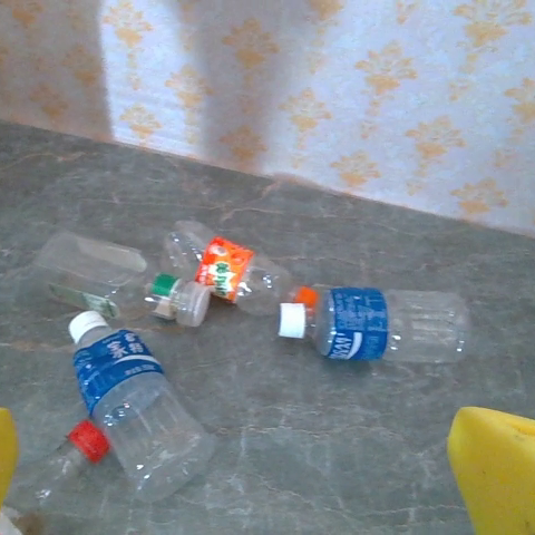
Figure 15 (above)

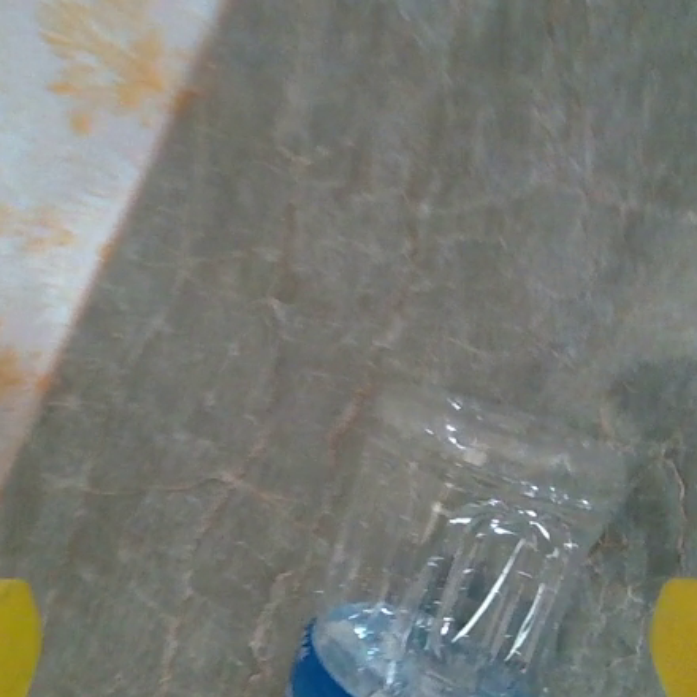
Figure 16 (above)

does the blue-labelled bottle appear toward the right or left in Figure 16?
right
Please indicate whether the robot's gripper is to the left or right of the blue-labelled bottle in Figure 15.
left
